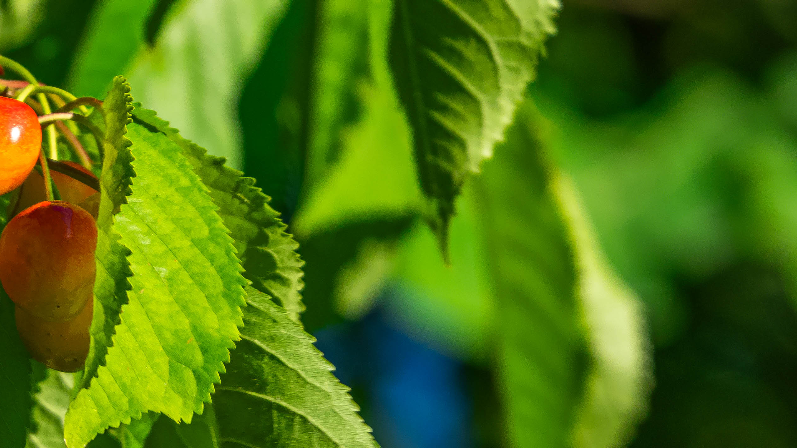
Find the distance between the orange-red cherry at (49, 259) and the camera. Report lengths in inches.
That's 9.4 in.
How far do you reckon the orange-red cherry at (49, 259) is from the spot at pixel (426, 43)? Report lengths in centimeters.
They're about 9.7 cm apart.
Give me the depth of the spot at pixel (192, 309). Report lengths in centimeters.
23.6 cm or so.
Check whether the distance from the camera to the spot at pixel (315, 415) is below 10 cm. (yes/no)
no
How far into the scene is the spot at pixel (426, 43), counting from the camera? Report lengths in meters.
Roughly 0.290 m.
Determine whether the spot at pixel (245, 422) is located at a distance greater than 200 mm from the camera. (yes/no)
yes
